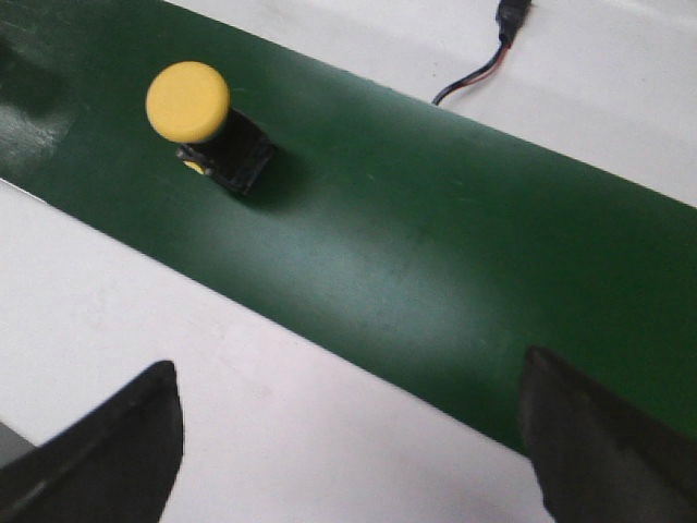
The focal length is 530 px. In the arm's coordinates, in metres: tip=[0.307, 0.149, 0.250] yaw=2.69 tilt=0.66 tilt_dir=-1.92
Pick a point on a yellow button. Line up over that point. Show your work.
Yellow button: pixel (187, 100)
Where the gripper would land: (390, 406)
Error right in the image ≈ -0.079 m
Error up in the image ≈ 0.132 m
Image right, in the arm's axes = (cos(yaw), sin(yaw)) = (cos(2.69), sin(2.69)) = (-0.900, 0.436)
Image up, in the arm's axes = (-sin(yaw), cos(yaw)) = (-0.436, -0.900)
Move = error right × image right + error up × image up = -0.079 × (-0.900, 0.436) + 0.132 × (-0.436, -0.900) = (0.014, -0.153) m
Target = tip + move = (0.307, 0.149) + (0.014, -0.153) = (0.321, -0.004) m
Distance to move = √(0.014² + (-0.153)²) = 0.154 m
Lined up before the move (within 0.02 m)? 0.154 ≥ 0.02, so no
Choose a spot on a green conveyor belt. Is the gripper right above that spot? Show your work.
Green conveyor belt: pixel (415, 239)
Where the gripper would land: (390, 406)
Error right in the image ≈ 0.020 m
Error up in the image ≈ 0.085 m
Image right, in the arm's axes = (cos(yaw), sin(yaw)) = (cos(2.69), sin(2.69)) = (-0.900, 0.436)
Image up, in the arm's axes = (-sin(yaw), cos(yaw)) = (-0.436, -0.900)
Move = error right × image right + error up × image up = 0.020 × (-0.900, 0.436) + 0.085 × (-0.436, -0.900) = (-0.055, -0.068) m
Target = tip + move = (0.307, 0.149) + (-0.055, -0.068) = (0.252, 0.081) m
Distance to move = √((-0.055)² + (-0.068)²) = 0.087 m
Lined up (within 0.02 m)? 0.087 ≥ 0.02, so no
